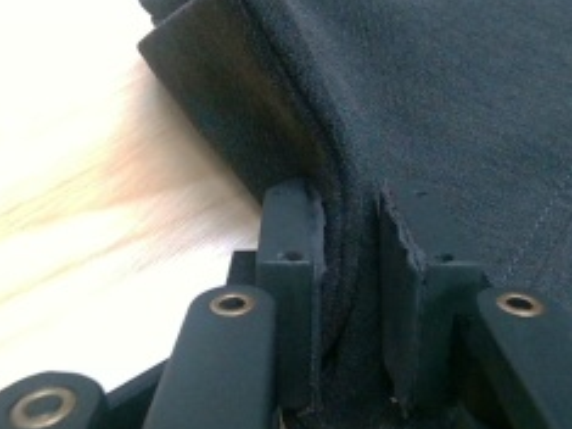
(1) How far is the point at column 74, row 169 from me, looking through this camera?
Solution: Close to 0.121 meters.
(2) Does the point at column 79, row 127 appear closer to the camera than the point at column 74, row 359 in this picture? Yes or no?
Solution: no
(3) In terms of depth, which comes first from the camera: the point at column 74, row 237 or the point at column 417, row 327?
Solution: The point at column 417, row 327 is in front.
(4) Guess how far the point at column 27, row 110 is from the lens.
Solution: I'd say 0.128 meters.
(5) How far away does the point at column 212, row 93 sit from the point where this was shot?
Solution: Somewhere near 0.108 meters.
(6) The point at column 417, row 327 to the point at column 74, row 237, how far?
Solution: They're about 0.075 meters apart.
